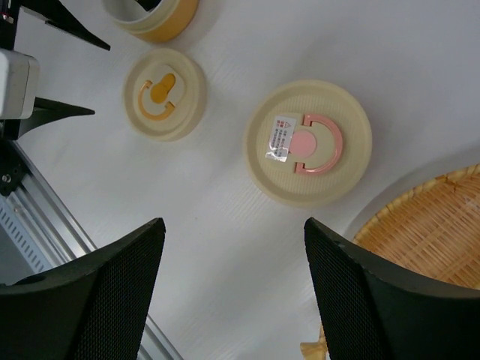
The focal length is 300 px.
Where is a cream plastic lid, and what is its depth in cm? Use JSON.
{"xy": [307, 140], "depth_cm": 25.9}
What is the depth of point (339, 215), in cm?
31.8
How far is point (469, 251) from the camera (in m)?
0.264
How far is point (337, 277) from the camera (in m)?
0.101
